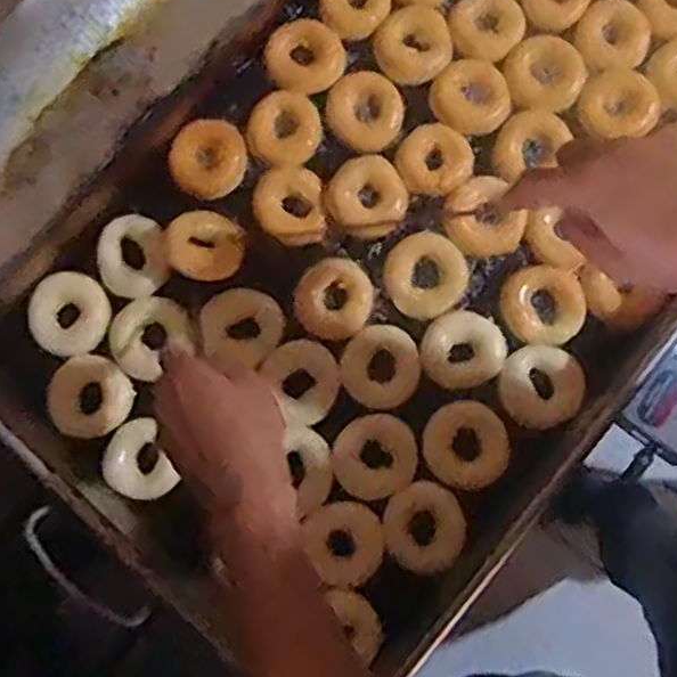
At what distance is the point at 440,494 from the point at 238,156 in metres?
0.368

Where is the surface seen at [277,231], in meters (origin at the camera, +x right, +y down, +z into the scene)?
(-0.057, -0.105, 0.749)

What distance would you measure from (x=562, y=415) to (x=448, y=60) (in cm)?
35.8

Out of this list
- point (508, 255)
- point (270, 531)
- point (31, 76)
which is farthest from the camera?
point (508, 255)

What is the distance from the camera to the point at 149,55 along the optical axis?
26.87 inches

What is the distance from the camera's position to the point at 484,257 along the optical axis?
29.15 inches

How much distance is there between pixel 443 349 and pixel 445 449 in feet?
0.296

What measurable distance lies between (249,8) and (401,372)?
0.365 metres

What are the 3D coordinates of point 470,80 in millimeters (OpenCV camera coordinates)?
(130, -256, 747)

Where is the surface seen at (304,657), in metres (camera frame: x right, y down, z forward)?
(-0.018, 0.184, 0.499)

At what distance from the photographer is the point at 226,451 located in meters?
0.538

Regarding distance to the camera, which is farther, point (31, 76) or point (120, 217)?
point (120, 217)

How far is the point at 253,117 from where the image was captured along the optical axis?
76.6 cm

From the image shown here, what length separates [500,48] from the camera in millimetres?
751

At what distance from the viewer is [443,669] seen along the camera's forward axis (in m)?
1.398

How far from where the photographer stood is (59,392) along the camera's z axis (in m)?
0.753

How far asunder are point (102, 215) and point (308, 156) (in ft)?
0.666

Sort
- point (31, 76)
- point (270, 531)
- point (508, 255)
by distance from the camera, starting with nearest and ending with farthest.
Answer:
point (270, 531) → point (31, 76) → point (508, 255)

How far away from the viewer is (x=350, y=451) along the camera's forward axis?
740mm

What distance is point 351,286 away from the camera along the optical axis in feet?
2.445

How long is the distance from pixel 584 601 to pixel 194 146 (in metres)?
1.144

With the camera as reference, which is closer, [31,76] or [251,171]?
[31,76]
